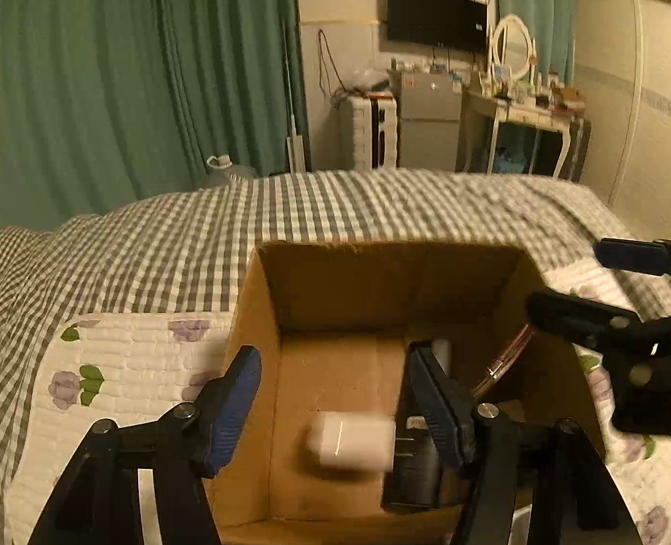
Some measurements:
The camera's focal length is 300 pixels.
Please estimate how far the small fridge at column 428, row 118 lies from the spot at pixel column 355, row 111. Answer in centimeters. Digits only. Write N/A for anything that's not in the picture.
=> 46.4
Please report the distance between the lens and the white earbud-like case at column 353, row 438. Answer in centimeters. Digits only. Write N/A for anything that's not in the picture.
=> 18.7
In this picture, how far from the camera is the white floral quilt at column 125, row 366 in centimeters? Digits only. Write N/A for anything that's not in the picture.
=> 22.8
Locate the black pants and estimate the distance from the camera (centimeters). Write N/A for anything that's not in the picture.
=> N/A
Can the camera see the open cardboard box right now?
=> yep
